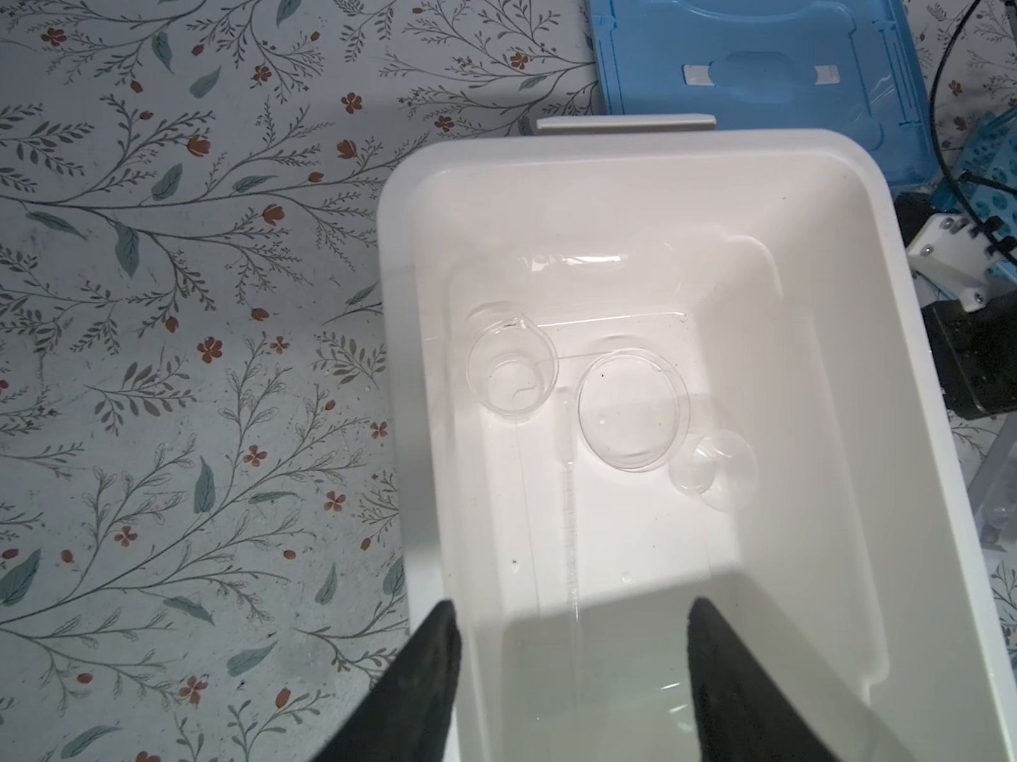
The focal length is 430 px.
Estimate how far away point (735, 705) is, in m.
0.068
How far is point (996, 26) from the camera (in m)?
0.483
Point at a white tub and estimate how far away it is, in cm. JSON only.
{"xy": [717, 247], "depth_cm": 27.1}
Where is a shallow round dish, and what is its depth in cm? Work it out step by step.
Location: (632, 390)
Edges: (578, 410), (688, 410)
Size in pixels = 688 - 578 = 110 px
Physical size: about 9.3 cm
Distance from the camera = focal length * physical size / size in pixels = 430 * 9.3 / 110 = 36.4 cm
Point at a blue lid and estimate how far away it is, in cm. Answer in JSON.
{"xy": [755, 61], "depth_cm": 41.7}
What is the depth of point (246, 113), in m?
0.337
